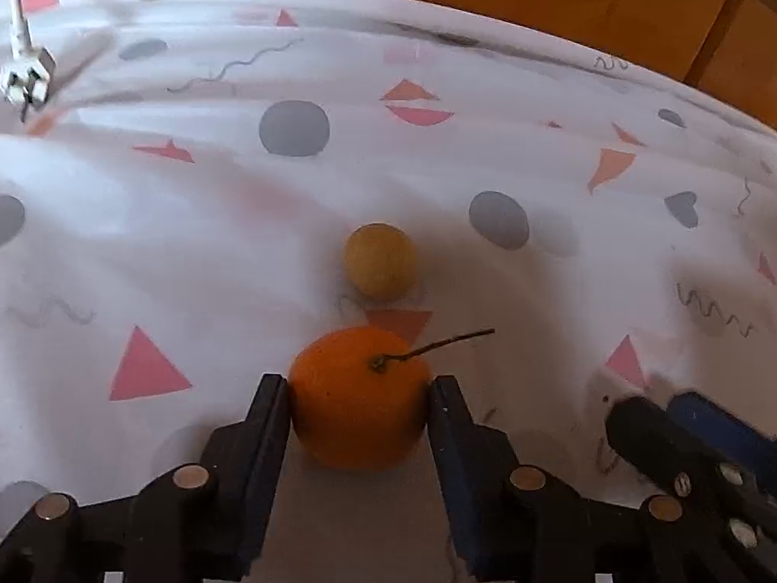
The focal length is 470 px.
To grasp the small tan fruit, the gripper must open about 0.026 m.
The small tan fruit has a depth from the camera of 0.158 m.
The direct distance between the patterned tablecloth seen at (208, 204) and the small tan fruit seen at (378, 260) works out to 0.068 m.
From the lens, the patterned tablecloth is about 0.172 m away.
